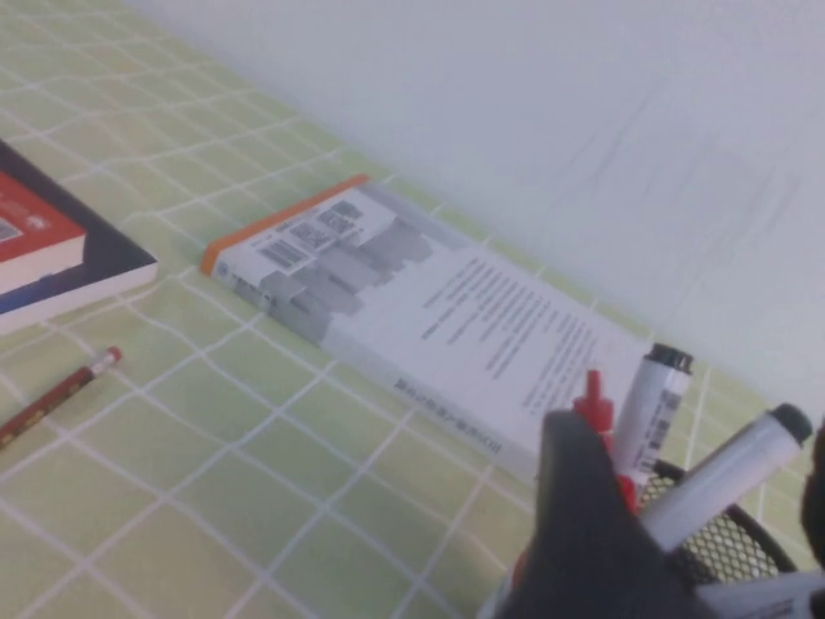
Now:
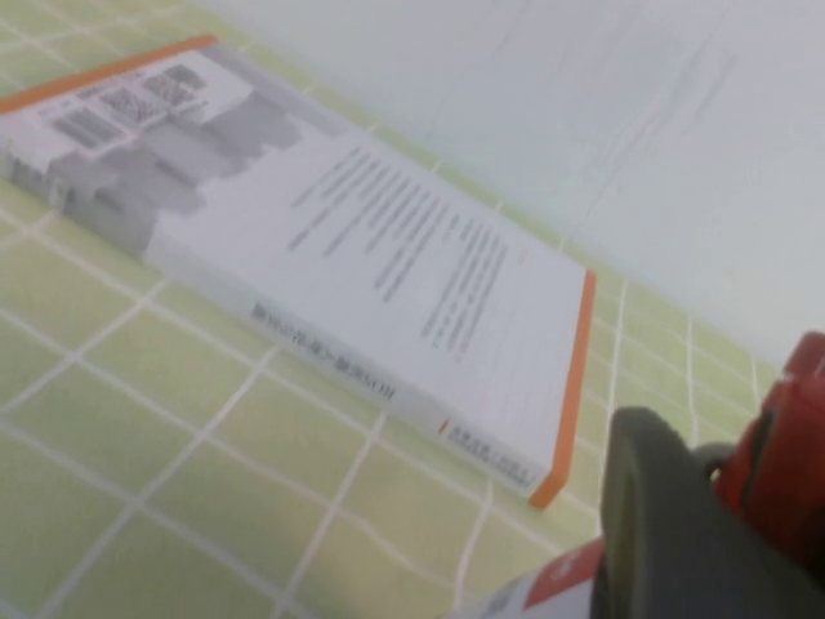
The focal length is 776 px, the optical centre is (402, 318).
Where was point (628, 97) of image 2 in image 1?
[705, 212]
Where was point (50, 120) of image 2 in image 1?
[259, 249]
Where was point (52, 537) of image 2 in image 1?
[273, 524]
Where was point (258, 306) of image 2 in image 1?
[400, 380]
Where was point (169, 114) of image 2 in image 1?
[337, 239]
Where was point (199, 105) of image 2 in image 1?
[357, 231]
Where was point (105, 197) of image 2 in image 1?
[296, 303]
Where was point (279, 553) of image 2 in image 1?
[416, 551]
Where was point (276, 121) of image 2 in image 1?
[413, 241]
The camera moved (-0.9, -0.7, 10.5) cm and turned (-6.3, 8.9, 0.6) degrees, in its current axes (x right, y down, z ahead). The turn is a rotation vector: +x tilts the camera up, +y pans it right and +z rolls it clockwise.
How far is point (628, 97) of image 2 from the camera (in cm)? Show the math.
Match in image 1: (705, 212)
Lens distortion: small
Corrected for the turn = (705, 212) rotated by (6.3, -8.9, -0.6) degrees = (576, 128)
Shift in x = 576 - 628 = -52 px
Pixels from centre = 576 - 402 = 174 px
Depth = (focal length * move right - pixels from centre * move ahead) / shift = (776 * (-0.9) - 174 * 10.5) / (-52) = (-698.4 - 1827) / (-52) = -2525.4 / (-52) = 48.6 cm
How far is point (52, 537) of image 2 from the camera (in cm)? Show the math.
Match in image 1: (273, 524)
Lens distortion: small
Corrected for the turn = (273, 524) rotated by (6.3, -8.9, -0.6) degrees = (151, 443)
Shift in x = 151 - 52 = 99 px
Pixels from centre = 151 - 402 = -251 px
Depth = (focal length * move right - pixels from centre * move ahead) / shift = (776 * (-0.9) - (-251) * 10.5) / 99 = (-698.4 - (-2635.5)) / 99 = 1937.1 / 99 = 19.6 cm
